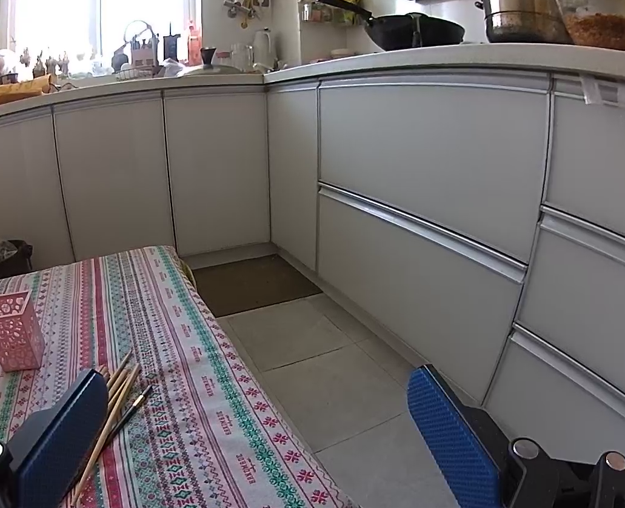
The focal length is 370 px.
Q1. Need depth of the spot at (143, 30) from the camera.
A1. 1473 mm

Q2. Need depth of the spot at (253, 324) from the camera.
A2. 1145 mm

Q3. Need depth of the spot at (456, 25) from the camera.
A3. 916 mm

